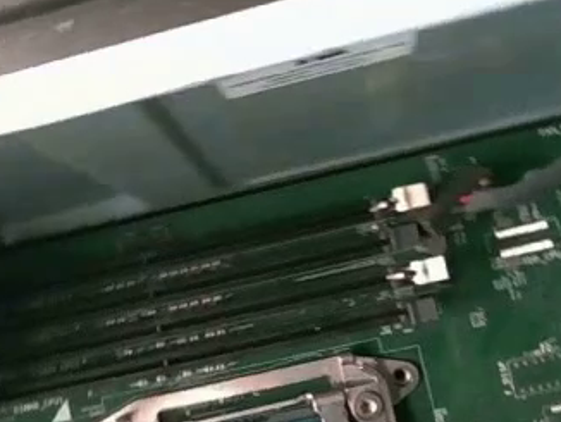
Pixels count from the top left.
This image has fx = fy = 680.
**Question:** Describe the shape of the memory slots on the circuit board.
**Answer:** The memory slots are long, narrow and straight.

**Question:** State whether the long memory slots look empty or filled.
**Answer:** The long memory slots look empty.

**Question:** Does the surface at 136,398 or the surface at 197,150 sit farther from the camera?
**Answer:** surface at 136,398

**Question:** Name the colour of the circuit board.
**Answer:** The circuit board is green.

